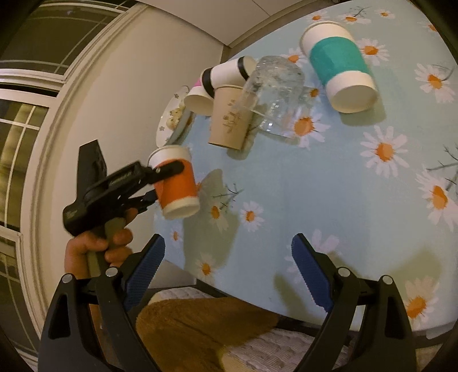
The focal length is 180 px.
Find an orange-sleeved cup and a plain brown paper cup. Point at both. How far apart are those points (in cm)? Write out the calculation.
Orange-sleeved cup: at (177, 193), depth ≈ 21.6 cm
Plain brown paper cup: at (229, 123), depth ≈ 22.7 cm
Offset across the image ≈ 11.5 cm
Depth offset = 22.7 − 21.6 = 1.1 cm
Straight-line distance = √(offset across the image² + depth offset²) = √(11.5² + 1.1²) = 11.6 cm
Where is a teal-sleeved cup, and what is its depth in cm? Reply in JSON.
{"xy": [334, 57], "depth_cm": 10.4}
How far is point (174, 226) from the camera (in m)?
0.391
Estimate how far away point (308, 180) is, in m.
0.177
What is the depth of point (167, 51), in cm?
84.3
